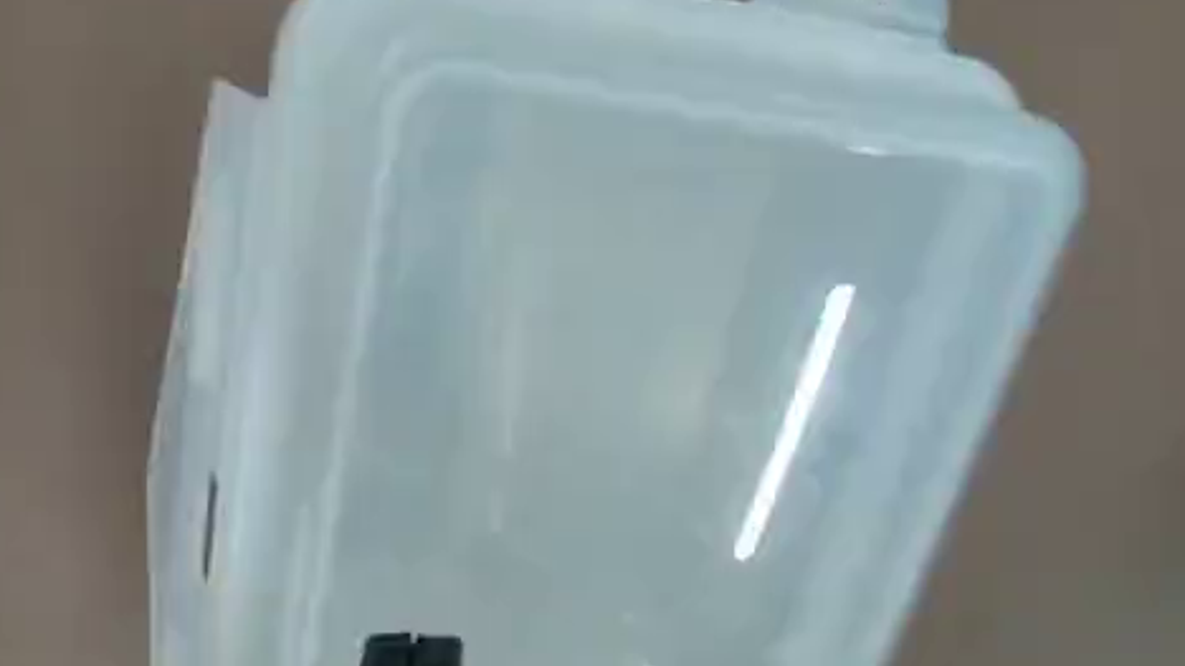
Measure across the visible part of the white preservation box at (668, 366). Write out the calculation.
Real size ≈ 23.6 cm
Opposite edges: (183, 283), (989, 422)
Size in the image = √((989 - 183)² + (422 - 283)²) = 818 px
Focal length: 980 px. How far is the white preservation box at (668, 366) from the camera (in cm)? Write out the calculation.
Distance from the camera = focal length · real size / size in the image = 980 · 23.6 / 818 = 28.3 cm
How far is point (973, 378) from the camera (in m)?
0.218
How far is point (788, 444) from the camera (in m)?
0.298
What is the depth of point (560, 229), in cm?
27.7
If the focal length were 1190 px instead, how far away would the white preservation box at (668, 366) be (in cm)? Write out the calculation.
Distance from the camera = focal length · real size / size in the image = 1190 · 23.6 / 818 = 34.3 cm
